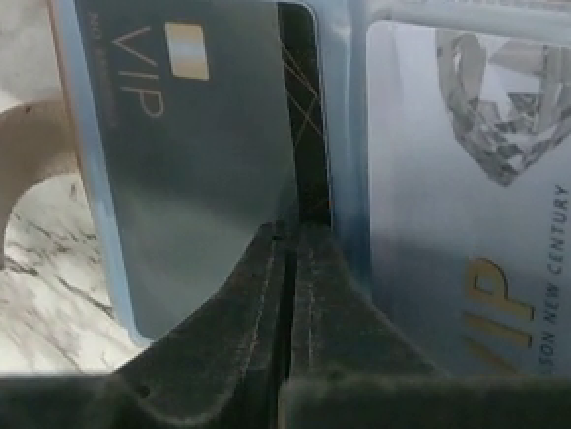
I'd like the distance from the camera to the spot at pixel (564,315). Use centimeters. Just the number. 11.9
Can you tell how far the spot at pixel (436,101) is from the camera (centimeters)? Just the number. 11.8
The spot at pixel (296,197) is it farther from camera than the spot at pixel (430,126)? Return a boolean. True
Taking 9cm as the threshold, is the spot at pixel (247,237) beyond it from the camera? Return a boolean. True
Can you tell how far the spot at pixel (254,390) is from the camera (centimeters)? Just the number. 7.7
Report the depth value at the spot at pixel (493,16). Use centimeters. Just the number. 10.9
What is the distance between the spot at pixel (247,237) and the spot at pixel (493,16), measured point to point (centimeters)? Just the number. 7.1
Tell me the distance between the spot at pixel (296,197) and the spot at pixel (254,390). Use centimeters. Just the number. 7.3
